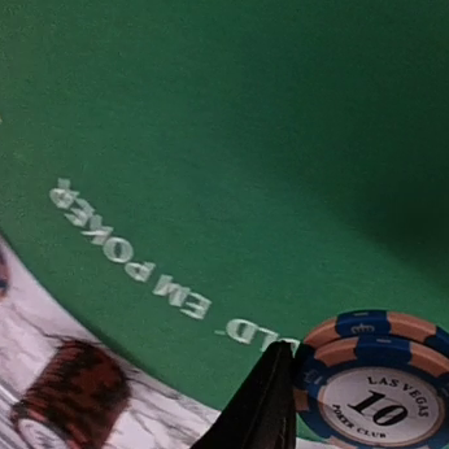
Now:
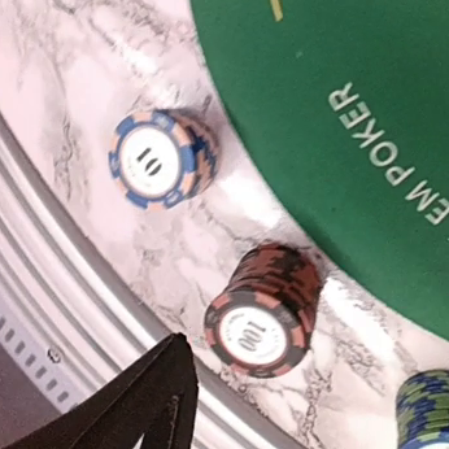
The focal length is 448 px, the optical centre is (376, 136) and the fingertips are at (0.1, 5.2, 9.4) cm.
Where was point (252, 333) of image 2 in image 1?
[44, 440]
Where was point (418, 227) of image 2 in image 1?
[181, 322]
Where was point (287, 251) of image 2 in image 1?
[83, 348]
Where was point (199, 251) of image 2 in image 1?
[29, 348]
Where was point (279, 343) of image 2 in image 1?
out of view
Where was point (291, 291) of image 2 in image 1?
[62, 402]
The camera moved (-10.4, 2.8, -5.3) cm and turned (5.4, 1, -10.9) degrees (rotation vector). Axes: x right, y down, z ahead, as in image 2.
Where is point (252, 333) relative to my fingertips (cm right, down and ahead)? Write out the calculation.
Match in image 1: (44, 440)
Lens distortion: too large to triangulate
Depth by eye ≈ 15.1 cm
Right of the camera ≈ -4.6 cm
Down from the camera ≈ 7.3 cm
Offset = (right, down, depth) - fingertips = (-4.6, 7.3, 15.1) - (0.1, 5.2, 9.4) = (-4.7, 2.1, 5.7) cm
Between the fingers? no
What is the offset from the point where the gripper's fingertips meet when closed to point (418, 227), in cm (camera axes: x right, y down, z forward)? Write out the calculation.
Match in image 1: (181, 322)
Lens distortion: too large to triangulate
Depth by eye ≈ 18.9 cm
Right of the camera = (x - centre x) * depth / focal length = (418 - 376) * 18.9 / 448 = 1.8 cm
Down from the camera = (y - centre y) * depth / focal length = (227 - 136) * 18.9 / 448 = 3.8 cm
Offset = (right, down, depth) - fingertips = (1.8, 3.8, 18.9) - (0.1, 5.2, 9.4) = (1.7, -1.4, 9.5) cm
Between the fingers? no
